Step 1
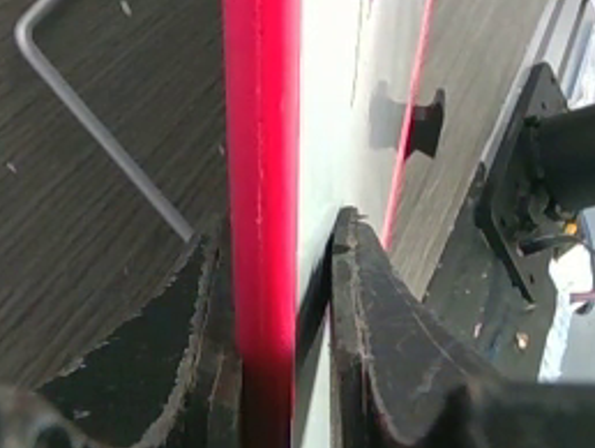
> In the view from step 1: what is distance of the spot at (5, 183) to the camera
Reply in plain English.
The spot at (5, 183) sits about 25.2 centimeters away.
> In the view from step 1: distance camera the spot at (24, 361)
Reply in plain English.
24.6 centimeters.
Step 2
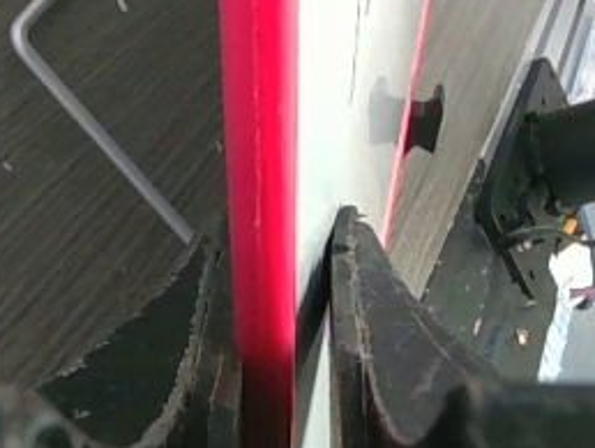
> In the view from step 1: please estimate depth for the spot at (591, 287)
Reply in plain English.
It's about 62.2 centimeters away.
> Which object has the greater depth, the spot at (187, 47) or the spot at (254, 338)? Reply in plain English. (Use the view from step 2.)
It would be the spot at (187, 47).
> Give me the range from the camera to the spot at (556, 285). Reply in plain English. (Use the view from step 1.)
The spot at (556, 285) sits about 56.7 centimeters away.
